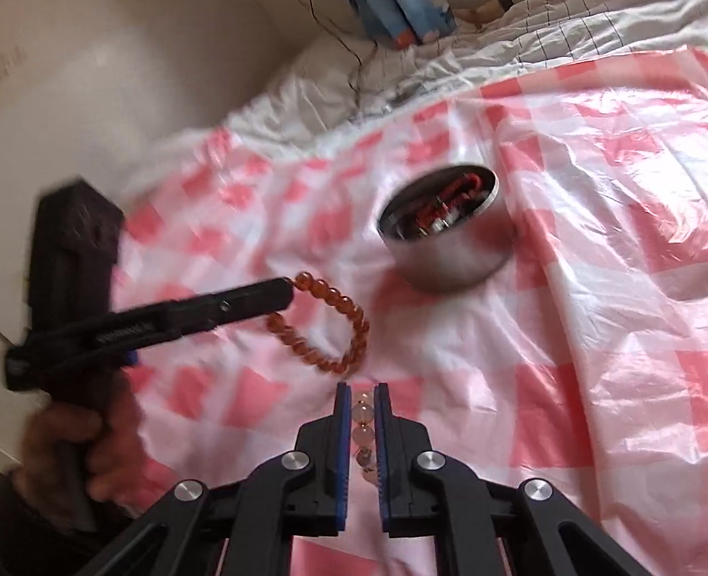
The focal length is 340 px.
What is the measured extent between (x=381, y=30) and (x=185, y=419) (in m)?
1.002

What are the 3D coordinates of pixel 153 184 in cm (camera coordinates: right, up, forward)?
(-33.2, 17.6, 48.2)

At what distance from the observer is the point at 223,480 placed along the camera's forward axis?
0.193 metres

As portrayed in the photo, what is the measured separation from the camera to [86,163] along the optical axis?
0.608 meters

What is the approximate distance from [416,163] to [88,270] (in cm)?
34.1

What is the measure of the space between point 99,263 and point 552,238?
27.3 cm

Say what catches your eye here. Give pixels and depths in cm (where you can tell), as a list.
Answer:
- amber bracelet (330, 321)
- tin (445, 255): 21.2 cm
- pale pink bead bracelet (362, 433)

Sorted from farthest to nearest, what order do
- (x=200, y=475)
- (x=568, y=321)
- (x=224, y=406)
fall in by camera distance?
(x=224, y=406) → (x=200, y=475) → (x=568, y=321)

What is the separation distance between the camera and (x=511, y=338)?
17.0 centimetres

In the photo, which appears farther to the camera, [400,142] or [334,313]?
[400,142]

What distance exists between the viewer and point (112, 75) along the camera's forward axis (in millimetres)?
619

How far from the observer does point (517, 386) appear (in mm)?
148

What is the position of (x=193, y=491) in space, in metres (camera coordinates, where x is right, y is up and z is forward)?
(-0.037, -0.045, 0.062)

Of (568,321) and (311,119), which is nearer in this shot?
(568,321)

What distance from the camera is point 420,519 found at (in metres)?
0.061

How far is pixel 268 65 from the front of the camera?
3.295 ft

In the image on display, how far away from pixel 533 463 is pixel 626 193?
0.180 metres

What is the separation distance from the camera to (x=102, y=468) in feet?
0.447
